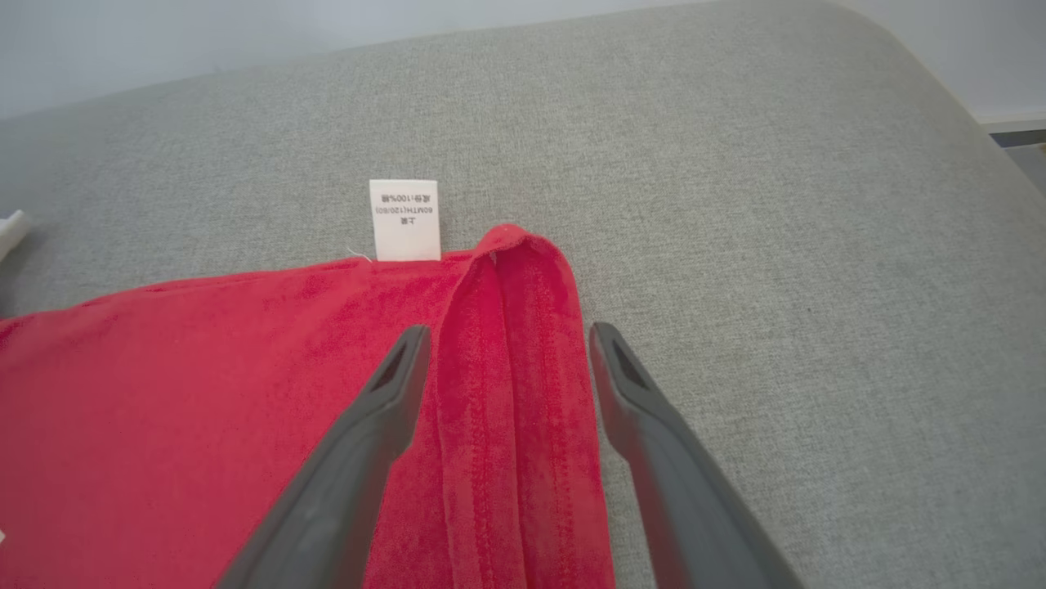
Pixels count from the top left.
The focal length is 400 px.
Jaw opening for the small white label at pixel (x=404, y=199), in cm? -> I'd estimate 2.5 cm.
